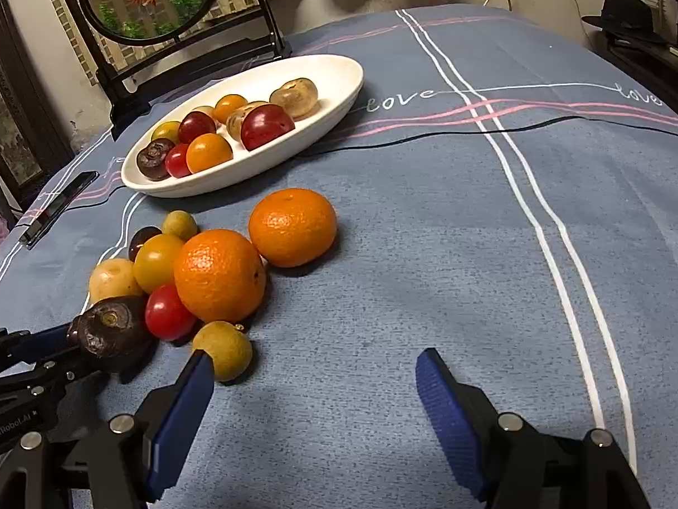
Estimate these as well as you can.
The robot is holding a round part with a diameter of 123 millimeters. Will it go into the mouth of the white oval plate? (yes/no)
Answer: Yes
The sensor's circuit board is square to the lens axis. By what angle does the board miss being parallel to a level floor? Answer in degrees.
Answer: 44
